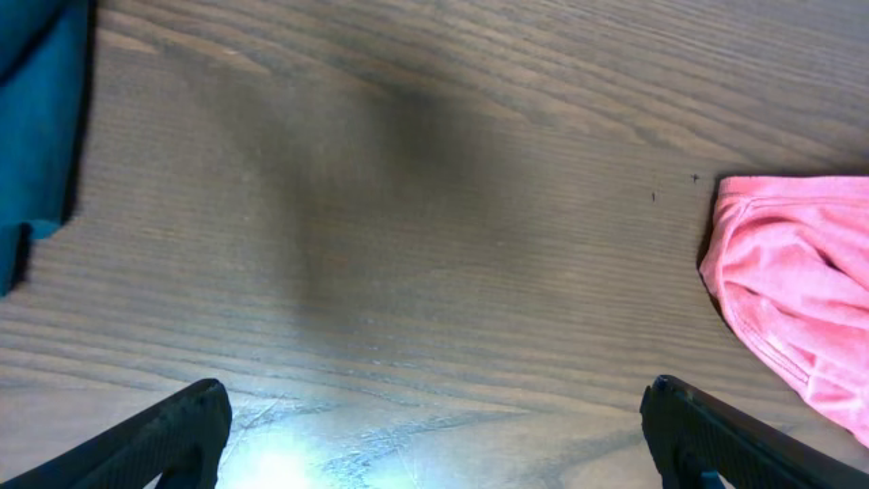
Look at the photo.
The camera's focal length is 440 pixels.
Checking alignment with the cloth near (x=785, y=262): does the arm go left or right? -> right
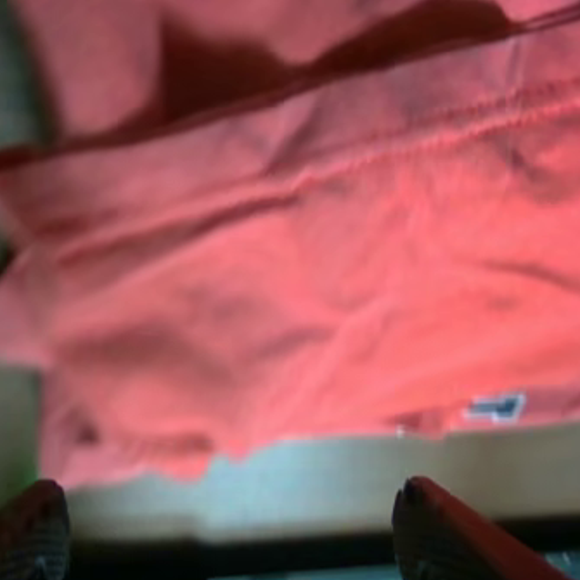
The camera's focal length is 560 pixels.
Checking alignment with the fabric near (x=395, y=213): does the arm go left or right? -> right
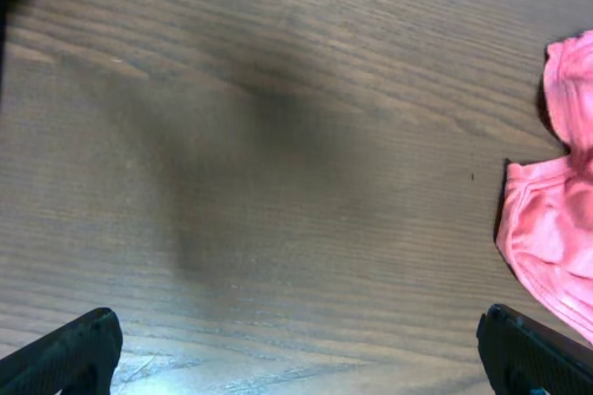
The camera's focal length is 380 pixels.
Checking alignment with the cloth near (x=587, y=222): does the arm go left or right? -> right
